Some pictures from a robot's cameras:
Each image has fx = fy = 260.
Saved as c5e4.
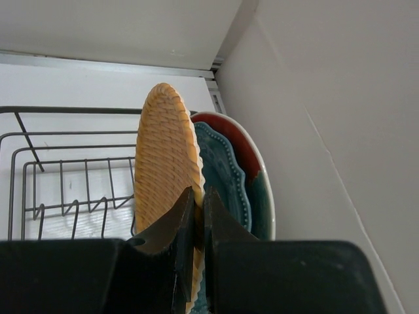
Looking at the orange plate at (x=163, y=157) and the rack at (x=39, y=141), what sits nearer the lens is the orange plate.
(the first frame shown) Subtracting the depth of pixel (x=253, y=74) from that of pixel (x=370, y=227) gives -179mm.
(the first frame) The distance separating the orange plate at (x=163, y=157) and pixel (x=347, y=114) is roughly 268mm.
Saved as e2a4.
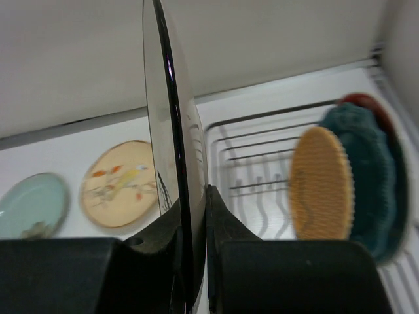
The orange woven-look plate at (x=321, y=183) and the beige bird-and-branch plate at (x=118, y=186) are 406mm apart.
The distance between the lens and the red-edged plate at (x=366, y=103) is 283mm.
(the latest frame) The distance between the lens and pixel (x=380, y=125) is 261mm.
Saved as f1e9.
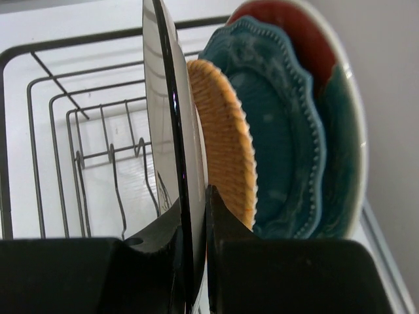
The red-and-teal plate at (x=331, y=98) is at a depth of 131mm.
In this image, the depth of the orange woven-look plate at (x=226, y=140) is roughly 175mm.
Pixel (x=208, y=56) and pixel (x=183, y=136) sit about 155mm from each other.
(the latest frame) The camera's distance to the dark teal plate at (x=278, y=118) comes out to 176mm.
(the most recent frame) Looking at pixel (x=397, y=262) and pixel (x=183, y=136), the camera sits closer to pixel (x=183, y=136).
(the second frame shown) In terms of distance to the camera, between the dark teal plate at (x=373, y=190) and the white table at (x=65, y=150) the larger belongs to the white table.
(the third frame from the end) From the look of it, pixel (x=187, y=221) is 94mm from the camera.
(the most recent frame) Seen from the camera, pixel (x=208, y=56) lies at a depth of 226mm.
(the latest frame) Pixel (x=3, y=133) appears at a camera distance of 209mm.
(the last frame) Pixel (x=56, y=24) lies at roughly 364mm from the camera.
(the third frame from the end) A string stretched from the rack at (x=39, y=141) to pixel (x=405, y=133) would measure 466mm.
